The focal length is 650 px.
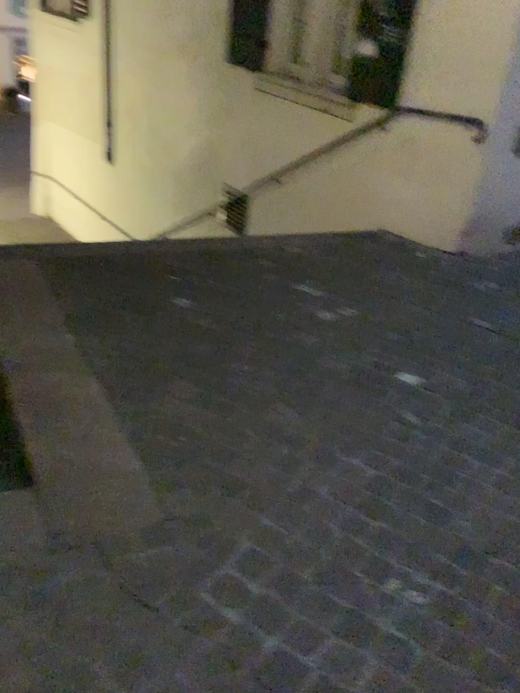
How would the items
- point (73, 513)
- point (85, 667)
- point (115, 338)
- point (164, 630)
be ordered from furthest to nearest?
point (115, 338), point (73, 513), point (164, 630), point (85, 667)

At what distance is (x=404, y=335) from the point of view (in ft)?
10.4

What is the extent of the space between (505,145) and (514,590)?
3.36 m

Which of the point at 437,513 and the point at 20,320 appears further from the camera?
the point at 20,320

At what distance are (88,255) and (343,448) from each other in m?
2.19

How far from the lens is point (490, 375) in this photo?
113 inches

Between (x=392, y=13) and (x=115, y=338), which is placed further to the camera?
(x=392, y=13)

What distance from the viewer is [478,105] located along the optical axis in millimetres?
4074

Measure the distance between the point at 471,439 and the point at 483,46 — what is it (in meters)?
2.72

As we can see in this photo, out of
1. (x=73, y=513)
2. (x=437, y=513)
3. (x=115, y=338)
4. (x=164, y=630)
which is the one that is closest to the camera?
(x=164, y=630)

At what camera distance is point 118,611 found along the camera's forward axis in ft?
5.14

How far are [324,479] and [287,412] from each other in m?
0.40

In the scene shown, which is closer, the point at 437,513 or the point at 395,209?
the point at 437,513

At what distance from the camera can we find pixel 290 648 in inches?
60.1

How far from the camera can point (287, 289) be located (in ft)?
11.7

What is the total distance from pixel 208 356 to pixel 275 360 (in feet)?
0.96

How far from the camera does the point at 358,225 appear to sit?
4971 millimetres

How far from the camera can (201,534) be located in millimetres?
1827

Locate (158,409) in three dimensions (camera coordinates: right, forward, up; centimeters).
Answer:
(-37, 238, -23)

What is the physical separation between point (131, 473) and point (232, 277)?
1.85m

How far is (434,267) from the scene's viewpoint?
13.5ft

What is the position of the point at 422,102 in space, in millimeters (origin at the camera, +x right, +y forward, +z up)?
(1086, 4296, 1632)

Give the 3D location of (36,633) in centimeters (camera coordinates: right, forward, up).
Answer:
(-52, 149, -66)
